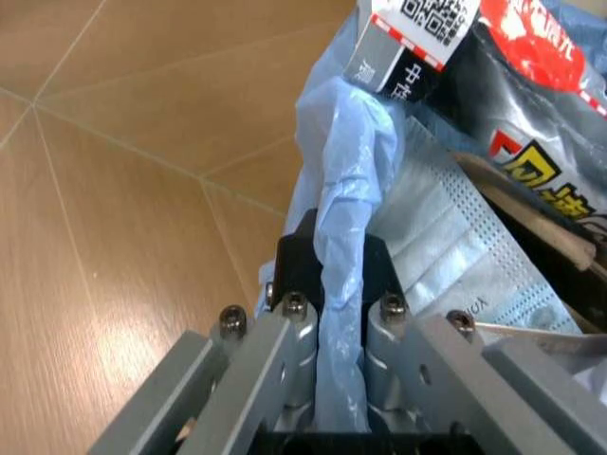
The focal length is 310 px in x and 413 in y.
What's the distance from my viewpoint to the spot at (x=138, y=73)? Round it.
15 inches
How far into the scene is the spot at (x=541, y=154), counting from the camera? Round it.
4 inches
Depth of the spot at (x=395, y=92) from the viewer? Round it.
4 inches
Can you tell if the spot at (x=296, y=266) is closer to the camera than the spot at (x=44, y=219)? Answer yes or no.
Yes
